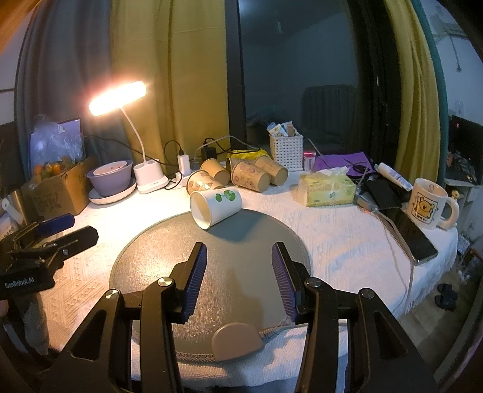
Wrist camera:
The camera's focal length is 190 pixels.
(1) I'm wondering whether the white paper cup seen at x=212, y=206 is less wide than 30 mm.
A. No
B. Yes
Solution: A
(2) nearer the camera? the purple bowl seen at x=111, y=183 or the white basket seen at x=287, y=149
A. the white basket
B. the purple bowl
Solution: B
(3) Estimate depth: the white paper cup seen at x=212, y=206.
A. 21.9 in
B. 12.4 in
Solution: B
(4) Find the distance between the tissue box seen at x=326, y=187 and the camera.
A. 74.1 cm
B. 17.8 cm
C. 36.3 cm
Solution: C
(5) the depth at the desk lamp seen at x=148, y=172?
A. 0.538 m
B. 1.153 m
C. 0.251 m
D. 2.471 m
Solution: A
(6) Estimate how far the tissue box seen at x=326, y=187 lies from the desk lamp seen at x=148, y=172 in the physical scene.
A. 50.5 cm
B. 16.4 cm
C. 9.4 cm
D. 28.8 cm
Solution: A
